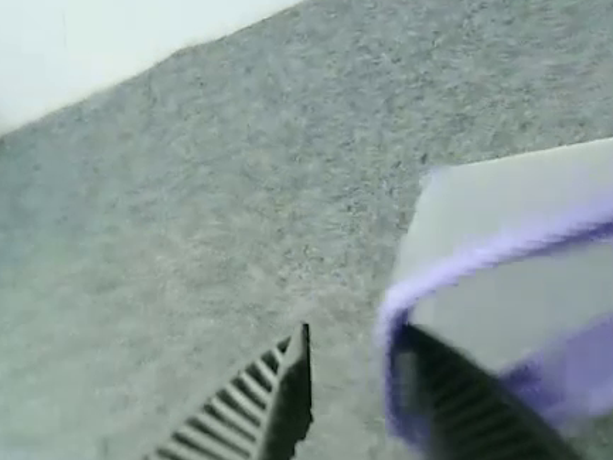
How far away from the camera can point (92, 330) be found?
1.179 feet

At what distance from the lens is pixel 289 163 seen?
14.90 inches

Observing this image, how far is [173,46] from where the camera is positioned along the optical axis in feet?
1.59

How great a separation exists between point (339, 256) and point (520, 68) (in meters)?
0.15

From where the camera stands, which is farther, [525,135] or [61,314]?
[61,314]

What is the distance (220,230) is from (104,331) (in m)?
0.08

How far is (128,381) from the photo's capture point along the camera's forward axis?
33.0cm

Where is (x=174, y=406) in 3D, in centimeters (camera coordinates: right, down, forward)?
(-6.2, 8.4, 31.0)

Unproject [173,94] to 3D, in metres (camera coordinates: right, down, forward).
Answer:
(-0.093, -0.096, 0.462)

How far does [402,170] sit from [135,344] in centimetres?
16.8

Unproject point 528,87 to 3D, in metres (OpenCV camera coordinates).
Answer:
(0.121, -0.078, 0.342)

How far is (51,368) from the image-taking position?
0.35 meters

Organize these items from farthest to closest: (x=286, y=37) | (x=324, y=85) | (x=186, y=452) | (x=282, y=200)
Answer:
(x=286, y=37) → (x=324, y=85) → (x=282, y=200) → (x=186, y=452)

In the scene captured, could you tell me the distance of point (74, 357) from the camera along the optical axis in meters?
0.35

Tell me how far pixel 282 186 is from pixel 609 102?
0.593ft

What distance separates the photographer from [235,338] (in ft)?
1.05

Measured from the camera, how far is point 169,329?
340 mm

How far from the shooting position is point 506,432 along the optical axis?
91 millimetres

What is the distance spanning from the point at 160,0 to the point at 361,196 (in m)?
0.22

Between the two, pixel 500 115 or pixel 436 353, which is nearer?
pixel 436 353

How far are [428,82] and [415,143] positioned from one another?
4.7cm

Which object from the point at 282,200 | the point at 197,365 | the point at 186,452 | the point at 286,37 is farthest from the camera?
the point at 286,37

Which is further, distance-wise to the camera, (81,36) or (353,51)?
(81,36)
